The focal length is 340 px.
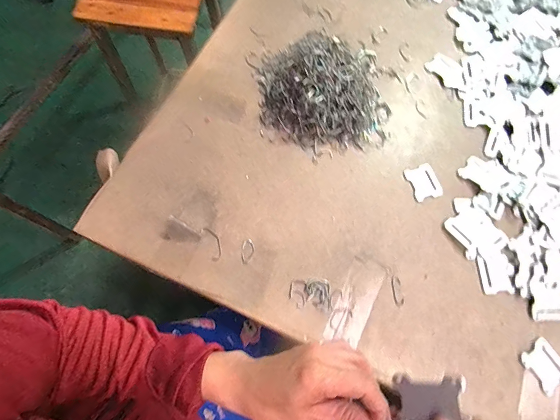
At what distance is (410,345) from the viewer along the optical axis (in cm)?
43.5

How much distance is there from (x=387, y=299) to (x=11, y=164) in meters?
1.44

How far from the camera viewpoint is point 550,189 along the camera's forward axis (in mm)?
501

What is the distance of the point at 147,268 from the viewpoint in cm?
45.7

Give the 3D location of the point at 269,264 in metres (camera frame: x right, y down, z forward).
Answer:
(-0.014, 0.075, 0.463)

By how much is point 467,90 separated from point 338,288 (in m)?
0.41

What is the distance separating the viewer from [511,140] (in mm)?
529

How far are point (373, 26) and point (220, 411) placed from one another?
0.69 meters

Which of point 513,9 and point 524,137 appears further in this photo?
point 513,9

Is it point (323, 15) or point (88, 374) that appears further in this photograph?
point (323, 15)

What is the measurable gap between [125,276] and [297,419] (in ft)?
3.73

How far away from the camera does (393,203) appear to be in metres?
0.50

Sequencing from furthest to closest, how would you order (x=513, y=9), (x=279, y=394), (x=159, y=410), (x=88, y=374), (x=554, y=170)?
(x=513, y=9)
(x=554, y=170)
(x=159, y=410)
(x=88, y=374)
(x=279, y=394)

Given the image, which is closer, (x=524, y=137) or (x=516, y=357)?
(x=516, y=357)

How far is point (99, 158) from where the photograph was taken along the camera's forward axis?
509 mm

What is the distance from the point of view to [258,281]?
45.6cm

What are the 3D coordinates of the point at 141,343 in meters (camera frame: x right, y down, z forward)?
(-0.127, 0.123, 0.310)

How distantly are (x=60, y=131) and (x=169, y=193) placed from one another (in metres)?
1.16

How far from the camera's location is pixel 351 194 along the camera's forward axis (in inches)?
19.83

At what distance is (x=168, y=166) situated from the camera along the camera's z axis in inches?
19.78

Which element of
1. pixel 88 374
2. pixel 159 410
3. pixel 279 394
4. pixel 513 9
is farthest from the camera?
pixel 513 9

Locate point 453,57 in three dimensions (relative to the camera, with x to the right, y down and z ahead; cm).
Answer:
(30.7, -27.1, 60.0)

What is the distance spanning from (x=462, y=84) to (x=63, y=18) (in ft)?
6.14
